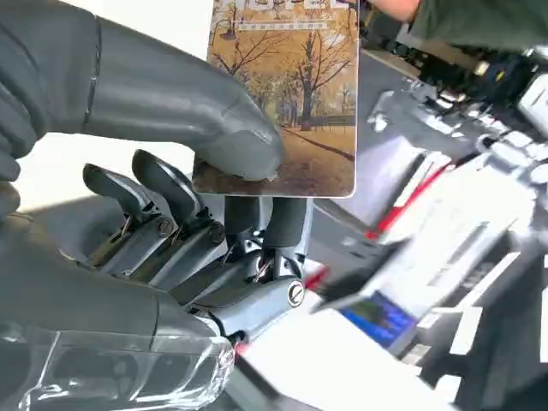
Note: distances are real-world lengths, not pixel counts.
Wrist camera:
A straight line from the spot at pixel (44, 203) to the spot at pixel (448, 82) would be 81.8 inches long.
The range from the camera to the spot at pixel (448, 82) is 77.9 inches.
For the spot at pixel (44, 203) versus the spot at pixel (432, 57), closer to the camera is the spot at pixel (44, 203).
The z-distance from the camera to the spot at pixel (151, 21) is 14.6 inches.
The distance between the lens and the spot at pixel (73, 181) is 16.2 inches.
